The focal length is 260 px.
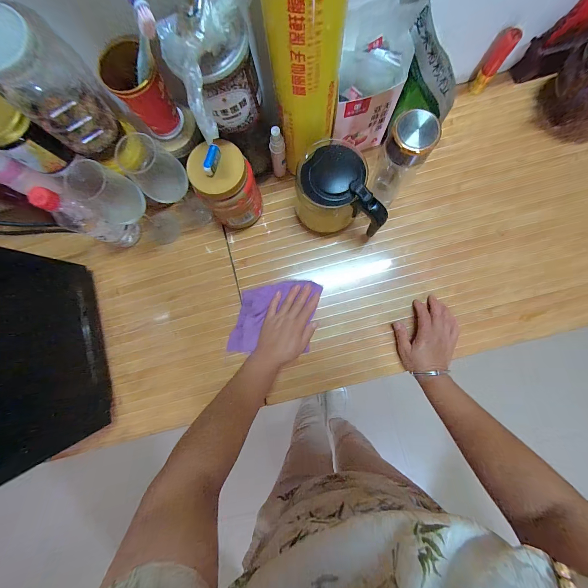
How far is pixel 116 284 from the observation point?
54.1 centimetres

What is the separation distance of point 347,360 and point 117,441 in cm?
47.1

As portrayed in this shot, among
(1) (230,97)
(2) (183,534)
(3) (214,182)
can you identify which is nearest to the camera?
(2) (183,534)

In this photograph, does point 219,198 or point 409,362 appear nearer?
point 219,198

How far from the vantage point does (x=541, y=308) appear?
495 mm

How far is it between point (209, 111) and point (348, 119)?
24.5cm

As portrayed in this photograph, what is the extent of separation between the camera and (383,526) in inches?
8.41

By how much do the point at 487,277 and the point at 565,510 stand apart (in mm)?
369

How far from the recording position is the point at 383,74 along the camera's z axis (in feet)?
1.263

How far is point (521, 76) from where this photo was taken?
20.97 inches

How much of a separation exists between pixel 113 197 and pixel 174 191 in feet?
0.378

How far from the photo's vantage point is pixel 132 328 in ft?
1.790

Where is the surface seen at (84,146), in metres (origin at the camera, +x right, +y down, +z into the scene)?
(-0.304, -0.214, 0.374)

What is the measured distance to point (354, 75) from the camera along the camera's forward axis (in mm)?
392

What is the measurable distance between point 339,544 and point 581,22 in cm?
86.9

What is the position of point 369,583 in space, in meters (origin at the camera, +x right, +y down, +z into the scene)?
(0.054, 0.204, 0.181)

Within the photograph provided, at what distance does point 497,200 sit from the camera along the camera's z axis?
1.686ft

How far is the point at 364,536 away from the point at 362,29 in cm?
60.2

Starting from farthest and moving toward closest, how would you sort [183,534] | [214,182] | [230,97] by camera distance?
[214,182] > [230,97] > [183,534]

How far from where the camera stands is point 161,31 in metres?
0.284

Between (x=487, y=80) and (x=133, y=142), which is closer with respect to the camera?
(x=133, y=142)

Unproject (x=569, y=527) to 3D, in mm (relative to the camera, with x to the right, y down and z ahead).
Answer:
(272, 231, 255)
